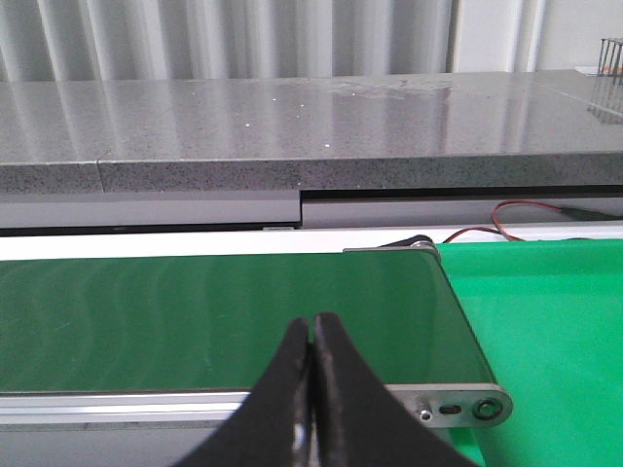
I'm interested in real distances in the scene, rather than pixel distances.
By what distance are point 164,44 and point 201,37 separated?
77 millimetres

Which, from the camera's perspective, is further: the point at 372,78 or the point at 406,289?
the point at 372,78

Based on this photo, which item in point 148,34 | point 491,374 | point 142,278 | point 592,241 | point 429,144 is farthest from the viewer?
point 148,34

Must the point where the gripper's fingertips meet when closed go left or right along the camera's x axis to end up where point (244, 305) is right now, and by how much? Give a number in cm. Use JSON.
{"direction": "left", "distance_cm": 4.7}

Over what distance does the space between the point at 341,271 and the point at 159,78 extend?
0.85 m

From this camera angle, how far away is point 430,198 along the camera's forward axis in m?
0.58

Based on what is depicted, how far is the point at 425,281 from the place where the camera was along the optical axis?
13.88 inches

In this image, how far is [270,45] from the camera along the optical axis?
3.318 ft

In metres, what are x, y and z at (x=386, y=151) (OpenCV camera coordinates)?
(0.091, -0.082, 0.557)

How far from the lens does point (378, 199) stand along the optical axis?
580 mm

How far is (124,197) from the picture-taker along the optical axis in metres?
0.56

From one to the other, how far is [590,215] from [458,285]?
242 millimetres

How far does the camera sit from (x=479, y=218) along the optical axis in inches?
23.18

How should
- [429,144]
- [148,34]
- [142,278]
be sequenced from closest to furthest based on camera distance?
[142,278] < [429,144] < [148,34]

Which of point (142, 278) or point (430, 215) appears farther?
point (430, 215)

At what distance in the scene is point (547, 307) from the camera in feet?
1.41

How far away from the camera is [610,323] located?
1.330ft

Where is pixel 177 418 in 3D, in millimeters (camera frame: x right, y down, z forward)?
(-72, 108, 266)

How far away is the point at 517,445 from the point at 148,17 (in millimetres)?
1008

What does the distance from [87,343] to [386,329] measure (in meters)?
0.19

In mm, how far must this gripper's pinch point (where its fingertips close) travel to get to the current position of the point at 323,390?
31

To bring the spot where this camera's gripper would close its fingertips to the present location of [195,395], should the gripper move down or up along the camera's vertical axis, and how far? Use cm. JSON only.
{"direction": "down", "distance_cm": 6.3}

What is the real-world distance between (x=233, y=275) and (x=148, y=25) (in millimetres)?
830

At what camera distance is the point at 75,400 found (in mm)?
264

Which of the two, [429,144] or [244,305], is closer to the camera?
[244,305]

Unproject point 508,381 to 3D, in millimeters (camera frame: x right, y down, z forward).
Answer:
(145, 116, 350)

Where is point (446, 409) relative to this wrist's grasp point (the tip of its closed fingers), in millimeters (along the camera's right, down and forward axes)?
(71, 68, 142)
